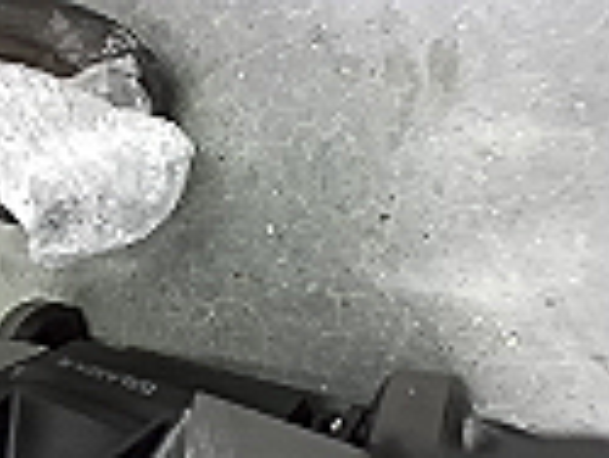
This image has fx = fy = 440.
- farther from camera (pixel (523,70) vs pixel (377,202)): Pixel (377,202).
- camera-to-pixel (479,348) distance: 42.5 centimeters.
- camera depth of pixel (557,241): 38.1 centimeters.
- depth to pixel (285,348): 52.2 centimeters.
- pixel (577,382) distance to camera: 39.3 centimeters.
